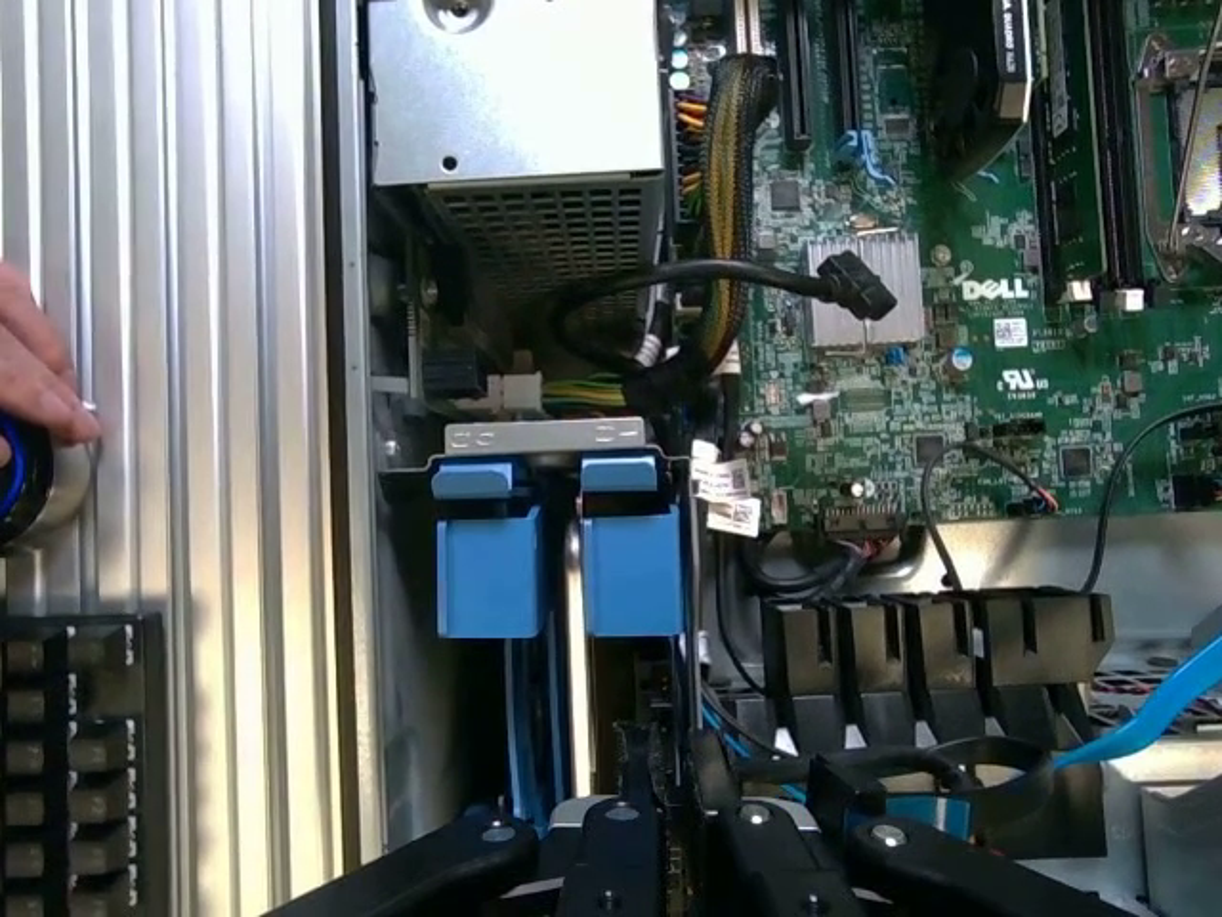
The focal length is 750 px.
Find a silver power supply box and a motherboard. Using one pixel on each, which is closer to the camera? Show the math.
Silver power supply box: at (516, 106), depth ≈ 16.1 cm
Motherboard: at (1020, 344), depth ≈ 30.2 cm
Compare the depths: 16.1 < 30.2
Closer to the camera: silver power supply box
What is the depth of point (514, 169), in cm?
16.0
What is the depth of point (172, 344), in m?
0.34
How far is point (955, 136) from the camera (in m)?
0.27
